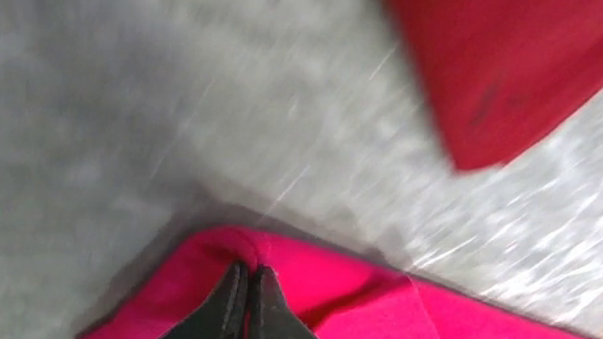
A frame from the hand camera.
How far to the side of the end effector does the maroon t-shirt at (514,13) lie? Tell me briefly. -> Close to 70 mm right.
How far to the side of the end effector does the crimson t-shirt at (448,330) lie? Tell me briefly. -> Close to 97 mm right.
So how far away from us is the maroon t-shirt at (514,13) in this picture? Tell me briefly. -> I'd say 138 mm.
Along the direction of approach, how far does the crimson t-shirt at (448,330) lie ahead of the tips? Tell me briefly. -> Still 45 mm.
